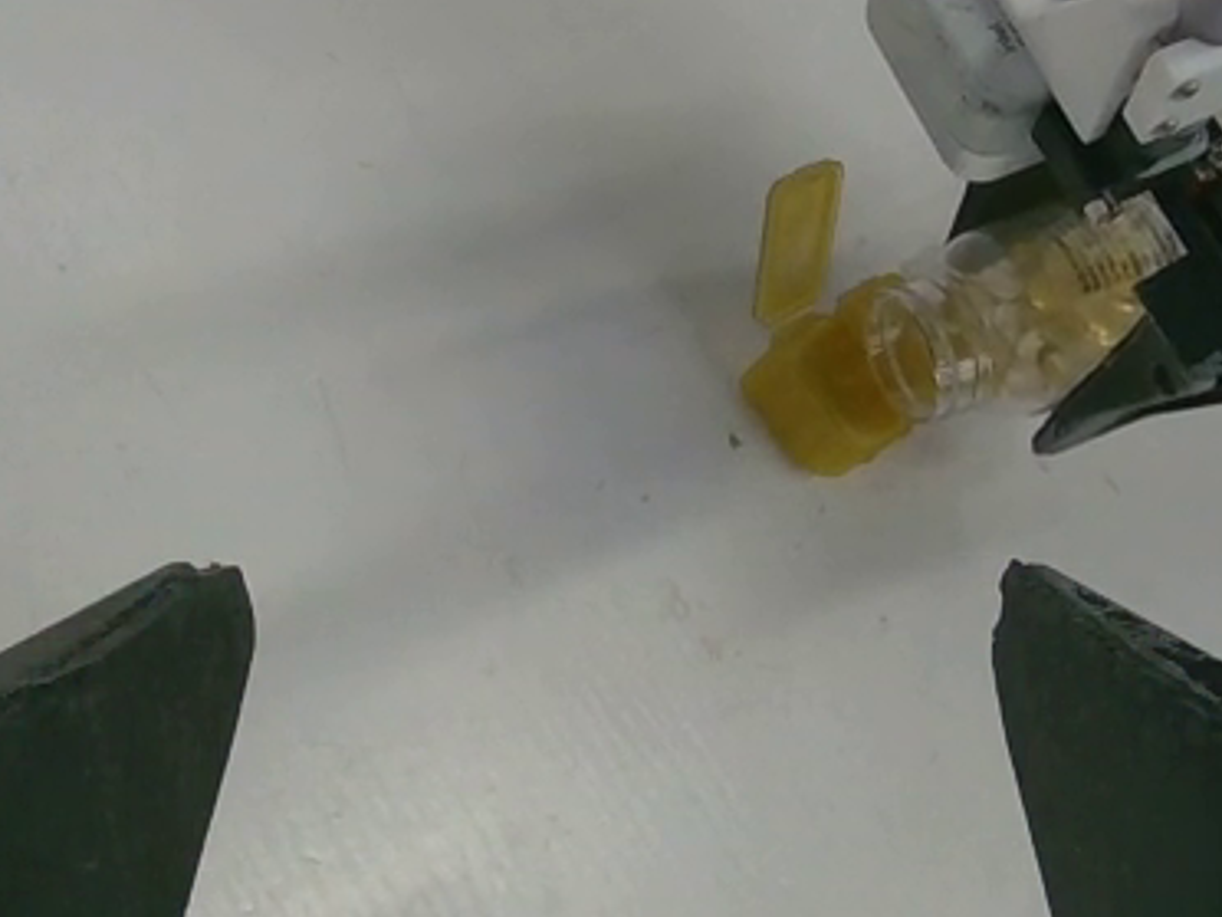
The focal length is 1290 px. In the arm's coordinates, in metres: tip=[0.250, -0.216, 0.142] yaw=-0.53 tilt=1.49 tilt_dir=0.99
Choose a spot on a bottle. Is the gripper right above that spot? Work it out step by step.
Bottle: pixel (1000, 317)
Where the gripper would land: (315, 861)
Error right in the image: about 0.140 m
Error up in the image: about 0.140 m
Image right, in the arm's axes = (cos(yaw), sin(yaw)) = (cos(-0.53), sin(-0.53)) = (0.863, -0.506)
Image up, in the arm's axes = (-sin(yaw), cos(yaw)) = (0.506, 0.863)
Move = error right * image right + error up * image up = 0.140 * (0.863, -0.506) + 0.140 * (0.506, 0.863) = (0.192, 0.050) m
Target = tip + move = (0.250, -0.216) + (0.192, 0.050) = (0.442, -0.166) m
Distance to move = sqrt(0.192^2 + 0.050^2) = 0.198 m
Lined up (within 0.02 m)? 0.198 >= 0.02, so no
